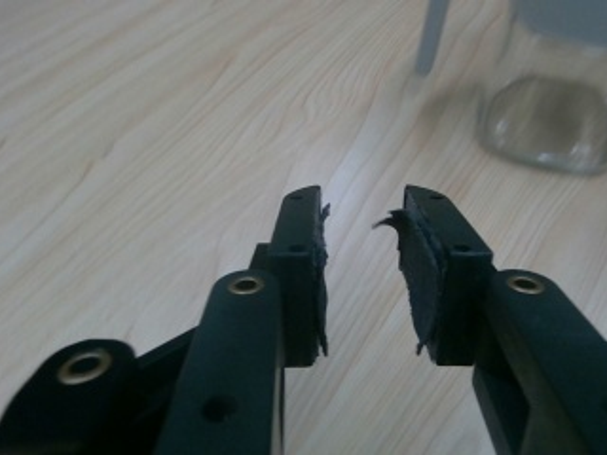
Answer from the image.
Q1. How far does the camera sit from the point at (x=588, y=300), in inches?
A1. 6

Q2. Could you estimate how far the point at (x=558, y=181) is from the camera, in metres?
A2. 0.20

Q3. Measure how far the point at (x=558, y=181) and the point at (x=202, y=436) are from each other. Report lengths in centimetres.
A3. 21

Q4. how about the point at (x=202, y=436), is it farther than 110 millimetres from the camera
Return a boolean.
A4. false

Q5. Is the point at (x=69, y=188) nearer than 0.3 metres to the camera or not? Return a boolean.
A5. true

